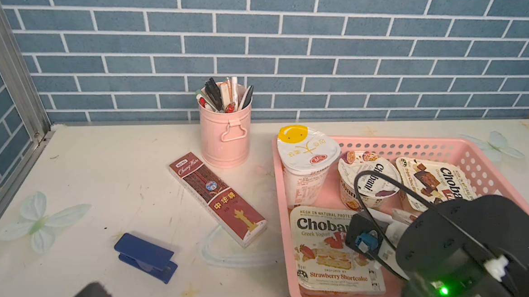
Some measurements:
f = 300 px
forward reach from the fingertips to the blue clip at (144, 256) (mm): 208
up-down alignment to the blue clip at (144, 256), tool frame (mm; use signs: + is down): 242
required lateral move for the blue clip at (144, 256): left
